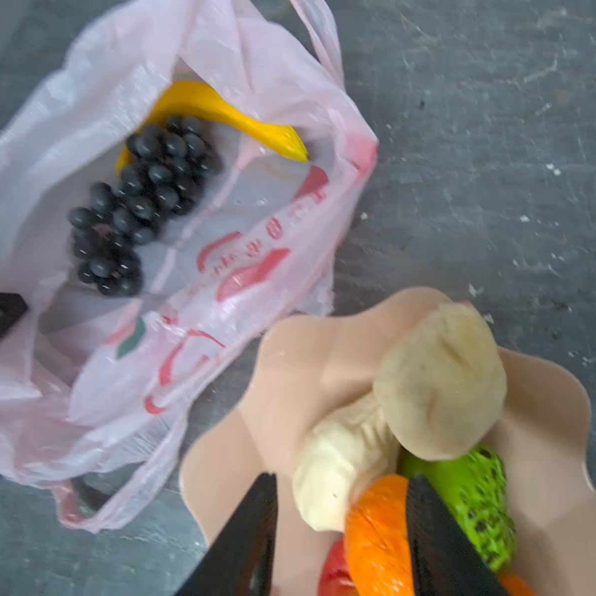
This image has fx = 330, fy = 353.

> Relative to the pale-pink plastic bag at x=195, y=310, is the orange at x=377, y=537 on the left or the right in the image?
right
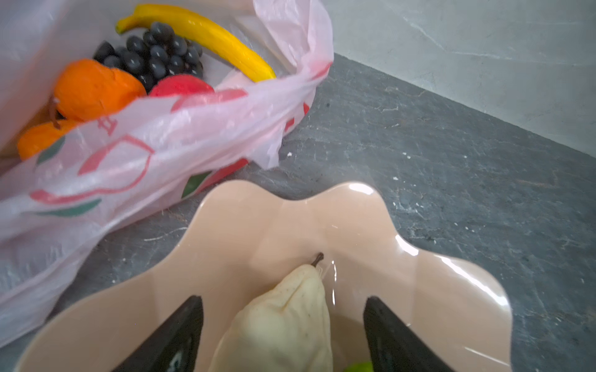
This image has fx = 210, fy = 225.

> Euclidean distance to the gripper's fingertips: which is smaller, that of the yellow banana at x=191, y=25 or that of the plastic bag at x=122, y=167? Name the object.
the plastic bag
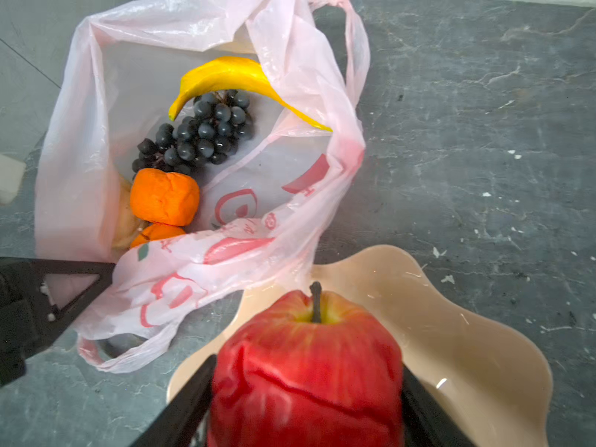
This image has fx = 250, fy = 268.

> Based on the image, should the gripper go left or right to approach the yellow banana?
left
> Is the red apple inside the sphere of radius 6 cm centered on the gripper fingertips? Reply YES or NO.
YES
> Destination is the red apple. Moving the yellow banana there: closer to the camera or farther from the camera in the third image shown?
closer
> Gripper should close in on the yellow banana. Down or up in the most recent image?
up
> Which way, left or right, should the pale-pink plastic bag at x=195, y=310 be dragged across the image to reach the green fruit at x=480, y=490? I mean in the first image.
right
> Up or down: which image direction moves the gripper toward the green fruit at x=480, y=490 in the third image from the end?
down
